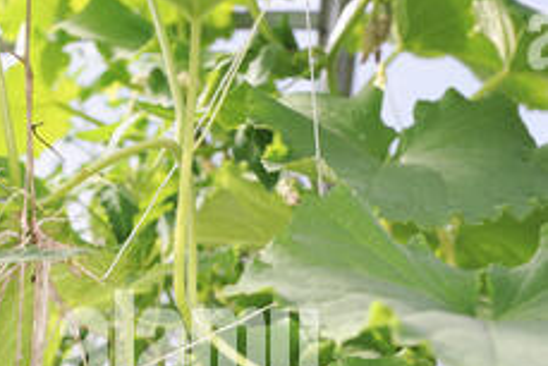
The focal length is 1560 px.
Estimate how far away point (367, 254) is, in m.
0.810
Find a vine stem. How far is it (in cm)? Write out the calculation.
Pixel: (187, 190)
Edge pixels: (187, 328), (195, 17)
Size in pixels = sqrt((195 - 187)^2 + (328 - 17)^2) = 311 px
True size: about 17.2 cm
Distance from the camera = focal length * true size / size in pixels = 1560 * 17.2 / 311 = 86.3 cm
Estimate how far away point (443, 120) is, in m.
1.059
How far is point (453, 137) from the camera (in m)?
1.044
